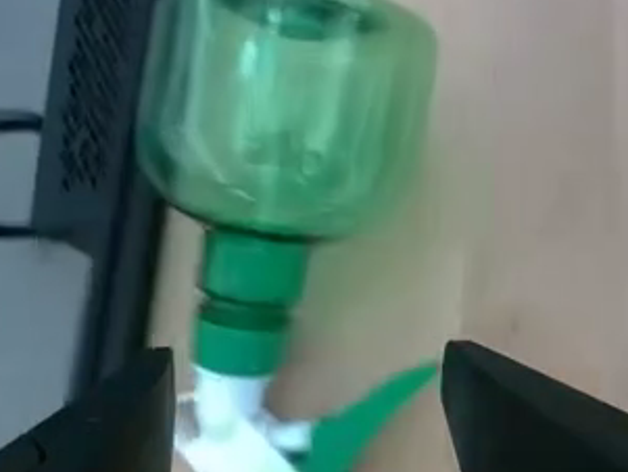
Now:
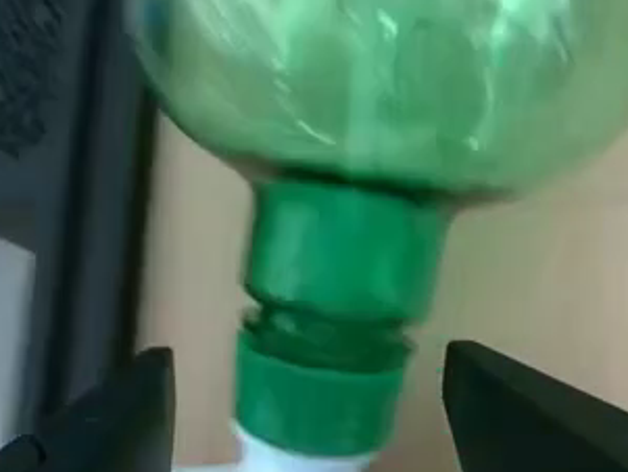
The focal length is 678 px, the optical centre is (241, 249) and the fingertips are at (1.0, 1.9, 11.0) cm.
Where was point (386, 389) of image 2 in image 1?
[276, 340]
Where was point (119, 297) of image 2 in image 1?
[140, 291]
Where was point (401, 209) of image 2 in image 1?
[286, 246]
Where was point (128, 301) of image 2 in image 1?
[145, 295]
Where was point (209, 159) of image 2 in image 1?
[185, 215]
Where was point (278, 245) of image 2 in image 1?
[218, 265]
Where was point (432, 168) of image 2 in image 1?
[299, 226]
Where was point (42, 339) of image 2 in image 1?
[92, 327]
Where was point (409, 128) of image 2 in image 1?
[284, 207]
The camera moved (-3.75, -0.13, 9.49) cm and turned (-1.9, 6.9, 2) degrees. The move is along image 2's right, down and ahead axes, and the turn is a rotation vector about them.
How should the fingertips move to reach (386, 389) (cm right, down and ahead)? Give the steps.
Same point in image 1: (276, 340)
Lens distortion: small
Without the rotation = (276, 340) rotated by (1.9, -6.9, -2) degrees = (197, 317)
Parallax in x = 197 − 386 = -189 px
Pixels from centre = 197 − 241 = -44 px
Depth = (focal length × move right − pixels from centre × move ahead) / parallax = (678 × (-3.75) − (-44) × 9.49) / (-189) = (-2542.5 − (-417.56)) / (-189) = -2124.94 / (-189) = 11.2 cm
Right of the camera = (x − centre x) × depth / focal length = (386 − 241) × 11.2 / 678 = 2.4 cm
Down from the camera = (y − centre y) × depth / focal length = (389 − 249) × 11.2 / 678 = 2.3 cm
Offset = (right, down, depth) − fingertips = (2.4, 2.3, 11.2) − (1.0, 1.9, 11.0) = (1.4, 0.4, 0.2) cm
Would closing now pinch that exact spot? yes
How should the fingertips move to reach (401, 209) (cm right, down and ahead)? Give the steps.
Same point in image 1: (286, 246)
Lens distortion: small
Without the rotation = (286, 246) rotated by (1.9, -6.9, -2) degrees = (204, 223)
Parallax in x = 204 − 401 = -197 px
Pixels from centre = 204 − 241 = -37 px
Depth = (focal length × move right − pixels from centre × move ahead) / parallax = (678 × (-3.75) − (-37) × 9.49) / (-197) = (-2542.5 − (-351.13)) / (-197) = -2191.37 / (-197) = 11.1 cm
Right of the camera = (x − centre x) × depth / focal length = (401 − 241) × 11.1 / 678 = 2.6 cm
Down from the camera = (y − centre y) × depth / focal length = (209 − 249) × 11.1 / 678 = -0.7 cm
Offset = (right, down, depth) − fingertips = (2.6, -0.7, 11.1) − (1.0, 1.9, 11.0) = (1.6, -2.6, 0.1) cm
Would closing now pinch that exact spot? no
